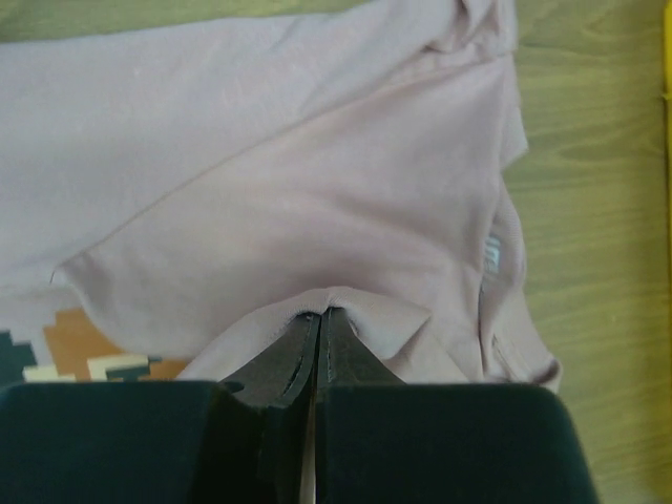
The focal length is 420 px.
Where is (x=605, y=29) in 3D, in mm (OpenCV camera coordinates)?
(140, -118, 215)

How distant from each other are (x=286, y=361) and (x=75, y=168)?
0.506 feet

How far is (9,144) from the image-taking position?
0.176m

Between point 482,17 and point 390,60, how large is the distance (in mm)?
45

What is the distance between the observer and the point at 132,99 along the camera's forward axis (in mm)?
181

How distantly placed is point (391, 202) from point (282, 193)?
0.054 meters

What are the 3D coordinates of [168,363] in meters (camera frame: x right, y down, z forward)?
(-0.085, 0.055, 0.208)

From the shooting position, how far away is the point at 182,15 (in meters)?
0.178

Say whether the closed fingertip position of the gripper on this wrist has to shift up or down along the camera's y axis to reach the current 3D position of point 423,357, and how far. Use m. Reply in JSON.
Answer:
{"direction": "down", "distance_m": 0.035}

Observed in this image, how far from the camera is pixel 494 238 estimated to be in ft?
0.712

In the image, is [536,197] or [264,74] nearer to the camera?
[264,74]

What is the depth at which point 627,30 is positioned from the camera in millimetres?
217

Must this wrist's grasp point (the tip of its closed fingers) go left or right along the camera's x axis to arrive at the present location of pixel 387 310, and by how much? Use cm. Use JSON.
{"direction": "right", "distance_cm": 2.8}

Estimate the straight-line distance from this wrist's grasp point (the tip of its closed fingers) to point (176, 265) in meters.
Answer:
0.089

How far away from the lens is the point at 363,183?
20.8 centimetres

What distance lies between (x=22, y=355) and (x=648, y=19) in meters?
0.360

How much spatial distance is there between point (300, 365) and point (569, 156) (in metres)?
0.209

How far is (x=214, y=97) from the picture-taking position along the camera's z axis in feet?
0.614

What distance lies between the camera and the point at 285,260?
0.209m

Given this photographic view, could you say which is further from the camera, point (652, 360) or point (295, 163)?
point (652, 360)

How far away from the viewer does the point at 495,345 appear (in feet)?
0.755

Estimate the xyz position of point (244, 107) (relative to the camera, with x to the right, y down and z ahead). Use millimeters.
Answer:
(-43, -68, 190)

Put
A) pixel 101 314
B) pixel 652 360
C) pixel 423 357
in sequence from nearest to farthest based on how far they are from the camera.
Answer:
pixel 101 314 → pixel 423 357 → pixel 652 360

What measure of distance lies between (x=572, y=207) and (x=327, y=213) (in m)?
0.141

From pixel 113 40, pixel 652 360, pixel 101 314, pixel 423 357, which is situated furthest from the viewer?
pixel 652 360

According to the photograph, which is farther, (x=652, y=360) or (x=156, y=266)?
(x=652, y=360)

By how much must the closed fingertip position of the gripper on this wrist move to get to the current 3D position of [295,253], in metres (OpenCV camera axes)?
(-0.016, -0.020, 0.060)
